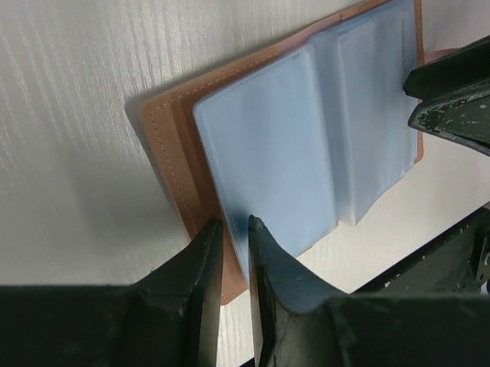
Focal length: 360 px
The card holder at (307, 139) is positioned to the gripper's right.
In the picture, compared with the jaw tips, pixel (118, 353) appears lower.
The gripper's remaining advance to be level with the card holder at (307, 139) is 3.4 centimetres.
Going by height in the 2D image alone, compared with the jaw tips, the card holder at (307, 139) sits higher.
